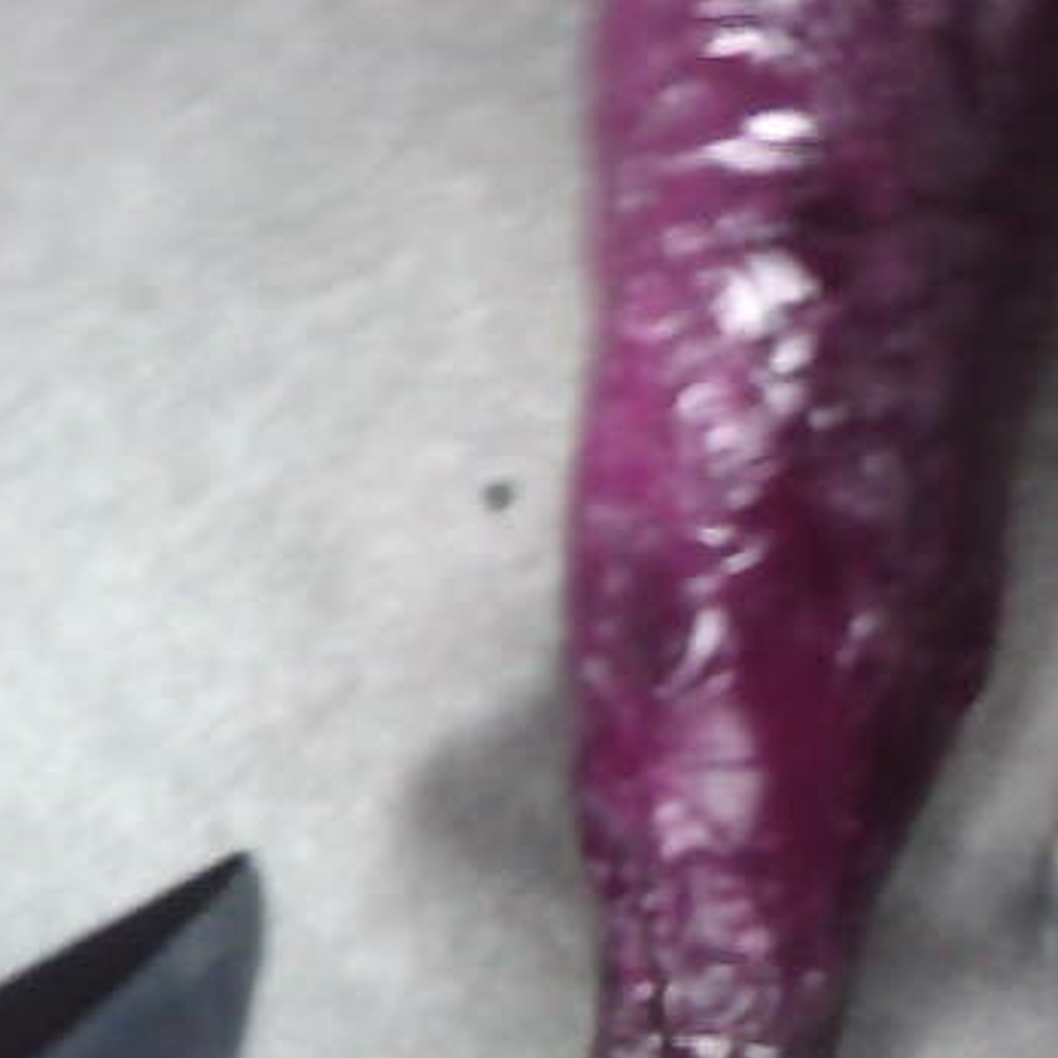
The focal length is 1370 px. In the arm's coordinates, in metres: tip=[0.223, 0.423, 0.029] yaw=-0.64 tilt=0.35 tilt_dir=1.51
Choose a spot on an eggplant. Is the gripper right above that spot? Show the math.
Eggplant: pixel (840, 80)
Going straight down, the gripper lands at: (682, 950)
Error right in the picture ≈ 0.014 m
Error up in the picture ≈ 0.068 m
Picture right, in the arm's axes = (cos(yaw), sin(yaw)) = (cos(-0.64), sin(-0.64)) = (0.802, -0.597)
Picture up, in the arm's axes = (-sin(yaw), cos(yaw)) = (0.597, 0.802)
Move = error right × picture right + error up × picture up = 0.014 × (0.802, -0.597) + 0.068 × (0.597, 0.802) = (0.052, 0.046) m
New position = tip + move = (0.223, 0.423) + (0.052, 0.046) = (0.275, 0.469) m
Distance to move = √(0.052² + 0.046²) = 0.069 m
Lined up (within 0.02 m)? 0.069 ≥ 0.02, so no
